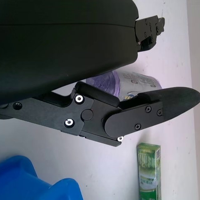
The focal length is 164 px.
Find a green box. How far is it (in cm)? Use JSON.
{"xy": [149, 171], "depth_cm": 26.0}
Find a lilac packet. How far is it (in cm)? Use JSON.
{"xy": [133, 81], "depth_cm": 19.0}
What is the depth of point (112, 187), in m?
0.23
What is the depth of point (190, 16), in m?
0.42
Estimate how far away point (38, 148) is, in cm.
15.2
